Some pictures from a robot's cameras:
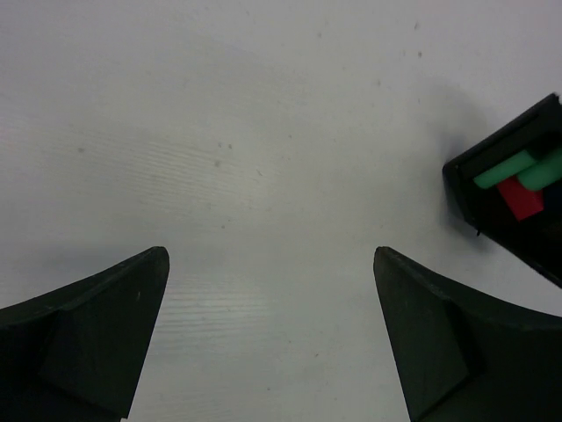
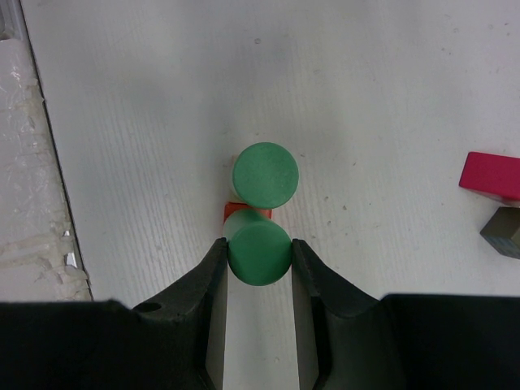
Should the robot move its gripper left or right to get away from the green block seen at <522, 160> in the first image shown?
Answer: left
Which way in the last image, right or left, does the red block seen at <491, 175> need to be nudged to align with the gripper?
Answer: left
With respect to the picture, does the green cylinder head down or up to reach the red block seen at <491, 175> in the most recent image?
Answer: up
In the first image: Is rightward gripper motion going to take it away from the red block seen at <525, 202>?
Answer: no
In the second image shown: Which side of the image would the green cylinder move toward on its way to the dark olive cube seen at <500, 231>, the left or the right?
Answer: right
